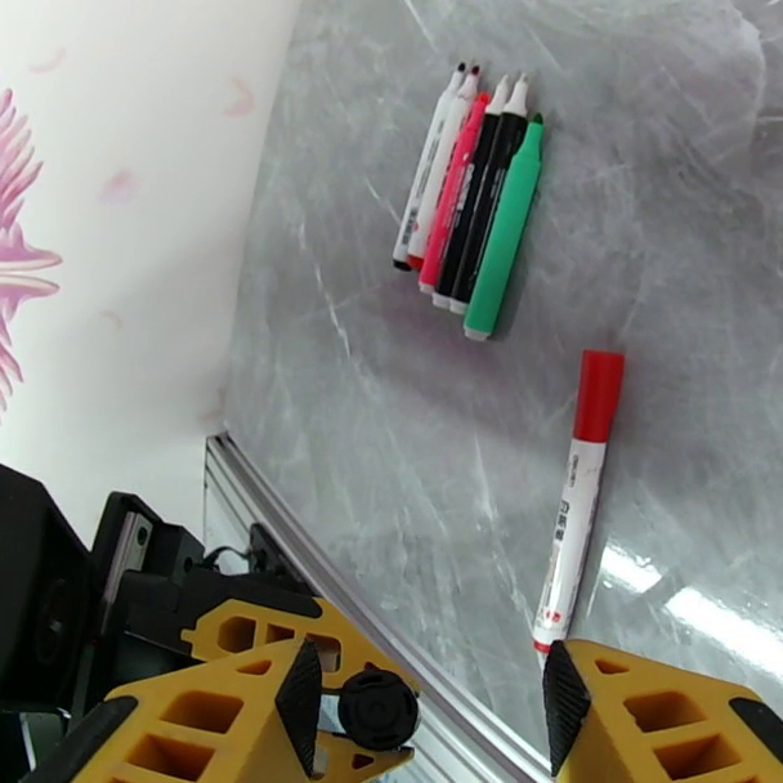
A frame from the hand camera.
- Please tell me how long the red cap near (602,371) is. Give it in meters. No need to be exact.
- 0.04 m
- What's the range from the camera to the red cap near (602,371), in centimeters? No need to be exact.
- 22 cm
